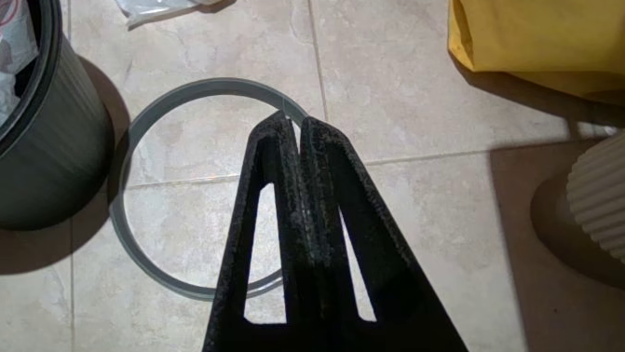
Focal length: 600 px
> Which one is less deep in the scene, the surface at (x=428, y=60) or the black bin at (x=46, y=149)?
The black bin at (x=46, y=149) is closer.
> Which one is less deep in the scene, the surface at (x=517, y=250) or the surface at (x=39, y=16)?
The surface at (x=39, y=16) is closer.
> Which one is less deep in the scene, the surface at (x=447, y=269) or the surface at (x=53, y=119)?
The surface at (x=53, y=119) is closer.
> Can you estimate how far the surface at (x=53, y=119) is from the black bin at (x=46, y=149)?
Close to 1.3 inches.
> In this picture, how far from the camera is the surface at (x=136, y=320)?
Looks like 24.9 inches.
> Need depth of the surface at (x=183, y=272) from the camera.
The depth is 25.5 inches.
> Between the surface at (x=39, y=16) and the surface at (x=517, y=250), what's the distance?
Just about 21.0 inches.
